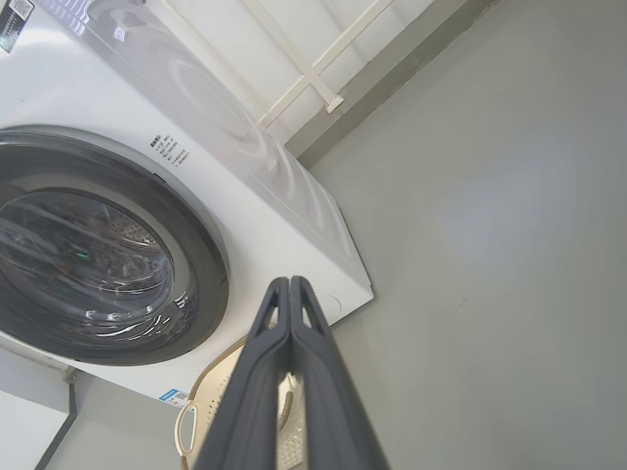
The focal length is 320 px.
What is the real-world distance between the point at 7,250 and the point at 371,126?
1008 mm

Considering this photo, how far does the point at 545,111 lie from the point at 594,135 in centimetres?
12.1

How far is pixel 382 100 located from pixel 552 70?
506mm

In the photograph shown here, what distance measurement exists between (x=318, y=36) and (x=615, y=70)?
0.777 metres

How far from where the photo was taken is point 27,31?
0.992ft

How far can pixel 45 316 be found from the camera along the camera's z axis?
53.1 centimetres

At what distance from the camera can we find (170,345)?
56.4 cm

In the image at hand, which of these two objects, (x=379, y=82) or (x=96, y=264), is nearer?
(x=96, y=264)

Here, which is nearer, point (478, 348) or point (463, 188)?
point (478, 348)

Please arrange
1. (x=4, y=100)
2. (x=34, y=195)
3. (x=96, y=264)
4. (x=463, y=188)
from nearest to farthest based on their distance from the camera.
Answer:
(x=4, y=100), (x=34, y=195), (x=96, y=264), (x=463, y=188)

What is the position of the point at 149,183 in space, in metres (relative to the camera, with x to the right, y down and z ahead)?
(-0.203, -0.065, 0.378)

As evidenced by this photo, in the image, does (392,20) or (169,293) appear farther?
(392,20)

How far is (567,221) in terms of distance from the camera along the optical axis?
481 millimetres

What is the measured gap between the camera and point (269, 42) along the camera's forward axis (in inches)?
39.27

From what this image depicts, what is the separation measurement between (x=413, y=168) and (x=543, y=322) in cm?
46.0

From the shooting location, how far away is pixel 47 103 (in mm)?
344

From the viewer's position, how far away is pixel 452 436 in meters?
0.414

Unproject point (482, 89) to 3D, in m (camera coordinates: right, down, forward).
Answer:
(0.402, -0.347, 0.795)

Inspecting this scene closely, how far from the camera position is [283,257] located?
1.723 feet

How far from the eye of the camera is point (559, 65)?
2.189 feet

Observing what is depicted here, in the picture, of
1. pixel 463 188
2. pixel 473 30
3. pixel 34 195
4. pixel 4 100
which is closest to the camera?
pixel 4 100

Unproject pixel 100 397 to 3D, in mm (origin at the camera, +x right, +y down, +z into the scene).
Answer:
(-907, 699, 1259)

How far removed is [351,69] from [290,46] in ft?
0.822
